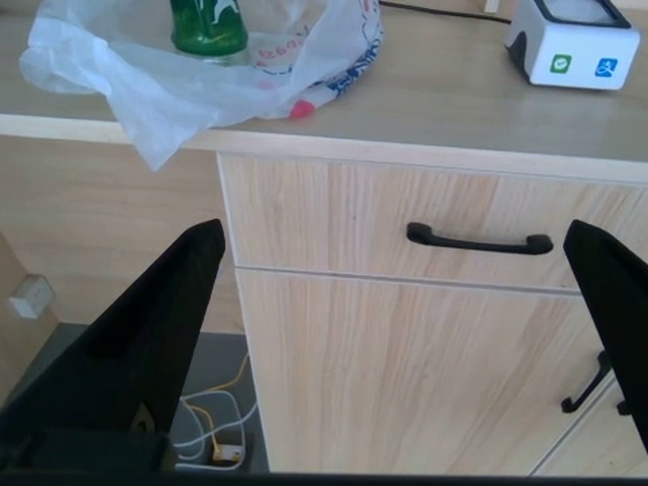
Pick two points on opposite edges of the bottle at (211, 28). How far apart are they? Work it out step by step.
Physical span ≈ 6.0 cm
Edges: (173, 28), (245, 28)
Span in the image = 245 − 173 = 72 px
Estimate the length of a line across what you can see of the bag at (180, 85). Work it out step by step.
Physical span ≈ 22.8 cm
Edges: (34, 85), (351, 85)
Span in the image = 351 − 34 = 317 px
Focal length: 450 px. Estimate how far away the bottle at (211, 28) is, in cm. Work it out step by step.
Depth = focal length × physical span ÷ span in the image = 450 × 6.0 ÷ 72 = 37.5 cm
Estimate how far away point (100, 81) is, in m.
0.274
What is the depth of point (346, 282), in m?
0.438
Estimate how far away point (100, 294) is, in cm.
116.5
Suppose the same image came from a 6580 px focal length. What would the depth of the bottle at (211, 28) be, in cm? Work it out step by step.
Depth = focal length × physical span ÷ span in the image = 6580 × 6.0 ÷ 72 = 548.3 cm
